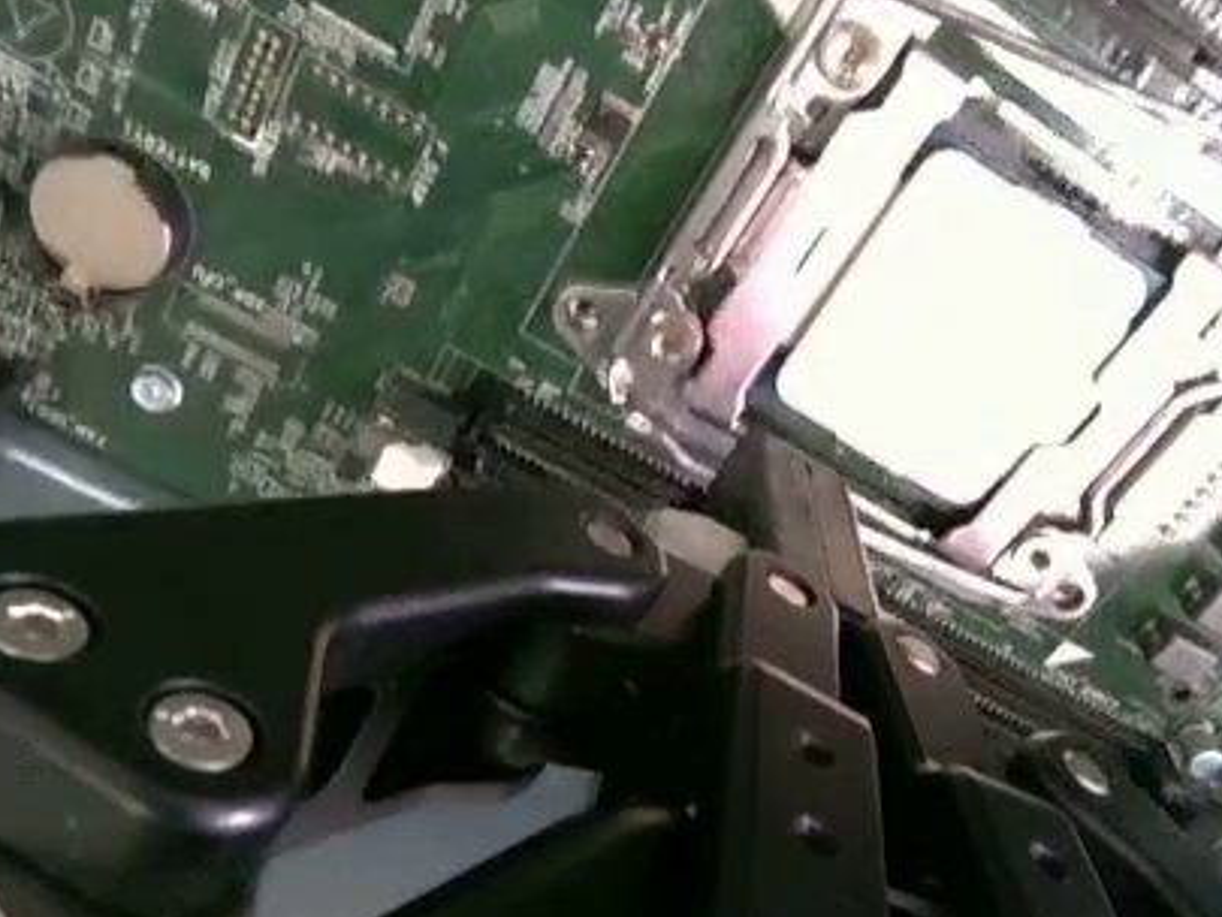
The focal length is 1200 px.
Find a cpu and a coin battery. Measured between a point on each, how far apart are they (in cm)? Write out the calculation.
Cpu: pixel (964, 324), depth ≈ 17.1 cm
Coin battery: pixel (104, 215), depth ≈ 16.9 cm
Gap across the image ≈ 12.3 cm
Depth gap = 17.1 - 16.9 = 0.2 cm
Straight-line distance = sqrt(gap across the image^2 + depth gap^2) = sqrt(12.3^2 + 0.2^2) = 12.3 cm
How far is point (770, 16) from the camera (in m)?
0.158
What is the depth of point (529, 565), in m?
0.103
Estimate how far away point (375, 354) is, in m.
0.185
